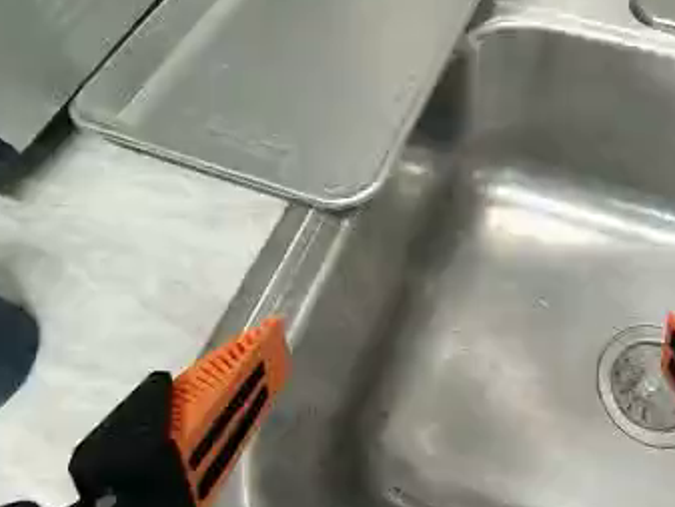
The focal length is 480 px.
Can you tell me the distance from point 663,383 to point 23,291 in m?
0.521

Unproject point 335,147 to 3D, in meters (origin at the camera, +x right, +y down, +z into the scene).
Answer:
(-0.001, -0.074, 0.345)

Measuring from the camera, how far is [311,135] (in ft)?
1.165

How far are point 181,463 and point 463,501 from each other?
37.5 centimetres

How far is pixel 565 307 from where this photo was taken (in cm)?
46.6

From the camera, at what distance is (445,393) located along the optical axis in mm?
470

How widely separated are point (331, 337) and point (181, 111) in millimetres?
203

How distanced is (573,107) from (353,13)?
0.214 metres

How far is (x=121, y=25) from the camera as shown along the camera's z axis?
15.42 inches

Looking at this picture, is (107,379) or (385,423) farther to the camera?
(385,423)

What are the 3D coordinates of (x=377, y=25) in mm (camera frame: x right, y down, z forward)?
(32, -188, 390)

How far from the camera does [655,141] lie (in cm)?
38.2

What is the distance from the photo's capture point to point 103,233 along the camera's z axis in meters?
0.369

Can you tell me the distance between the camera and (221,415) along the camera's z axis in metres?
0.154

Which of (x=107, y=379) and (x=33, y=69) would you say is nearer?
(x=107, y=379)

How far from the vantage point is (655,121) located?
366mm

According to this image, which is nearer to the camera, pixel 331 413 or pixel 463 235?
pixel 331 413
